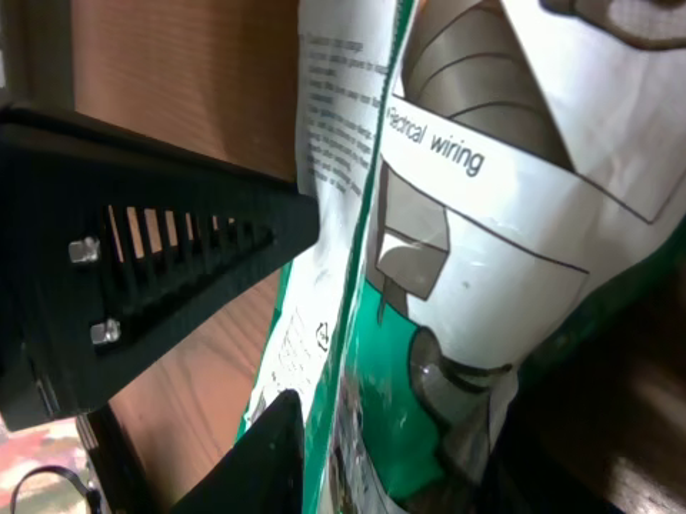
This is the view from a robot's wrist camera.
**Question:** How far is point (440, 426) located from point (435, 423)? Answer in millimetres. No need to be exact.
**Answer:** 1

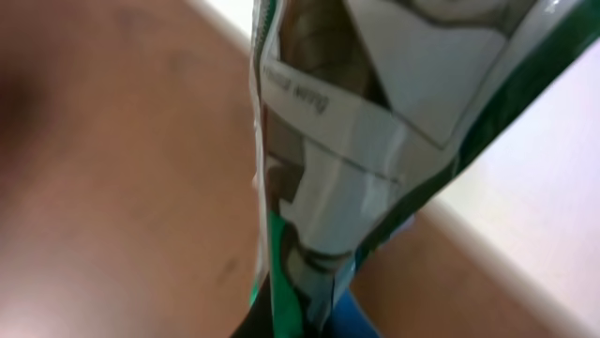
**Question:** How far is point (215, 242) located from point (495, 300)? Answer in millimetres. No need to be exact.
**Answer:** 477

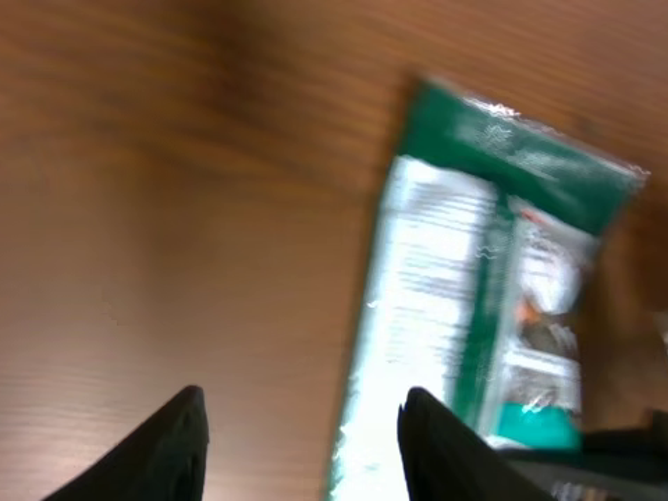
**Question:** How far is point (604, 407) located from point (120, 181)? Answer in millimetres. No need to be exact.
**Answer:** 326

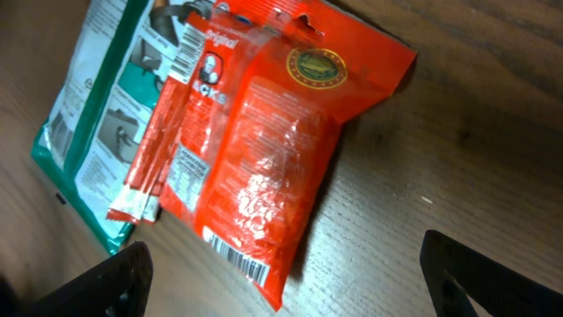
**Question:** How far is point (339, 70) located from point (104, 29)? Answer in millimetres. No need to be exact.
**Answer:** 182

